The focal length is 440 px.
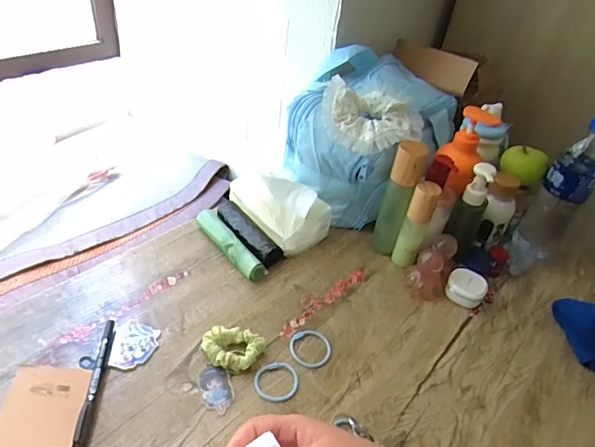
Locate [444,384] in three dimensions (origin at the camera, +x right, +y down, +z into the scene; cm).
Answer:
(17.2, 18.8, 51.6)

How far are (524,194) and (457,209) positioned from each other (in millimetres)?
141

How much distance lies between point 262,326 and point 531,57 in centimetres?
73.9

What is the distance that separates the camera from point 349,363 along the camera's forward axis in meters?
0.521

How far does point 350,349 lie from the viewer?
0.536 m

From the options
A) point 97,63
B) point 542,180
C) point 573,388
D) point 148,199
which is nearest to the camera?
point 573,388

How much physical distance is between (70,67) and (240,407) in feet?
3.380

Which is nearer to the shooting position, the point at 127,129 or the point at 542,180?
the point at 542,180

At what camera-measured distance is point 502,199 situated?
664mm

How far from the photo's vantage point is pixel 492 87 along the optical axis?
785mm

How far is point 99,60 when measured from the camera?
1168mm

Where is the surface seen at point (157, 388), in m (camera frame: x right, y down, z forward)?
(-0.150, 0.176, 0.469)

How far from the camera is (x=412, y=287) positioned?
61.3cm

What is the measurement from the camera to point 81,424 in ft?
1.389

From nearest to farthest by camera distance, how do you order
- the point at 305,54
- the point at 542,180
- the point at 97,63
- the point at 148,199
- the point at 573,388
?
1. the point at 573,388
2. the point at 542,180
3. the point at 305,54
4. the point at 97,63
5. the point at 148,199

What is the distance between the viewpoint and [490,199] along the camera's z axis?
0.647 metres

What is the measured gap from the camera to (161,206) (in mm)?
1003

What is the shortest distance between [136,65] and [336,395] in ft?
3.595

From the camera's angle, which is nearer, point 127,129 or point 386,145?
point 386,145

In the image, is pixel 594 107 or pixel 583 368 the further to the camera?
pixel 594 107

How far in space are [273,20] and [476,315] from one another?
613mm

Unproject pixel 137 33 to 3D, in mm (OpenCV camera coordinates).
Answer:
(-430, -511, 1184)

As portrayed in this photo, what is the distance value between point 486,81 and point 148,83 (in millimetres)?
917
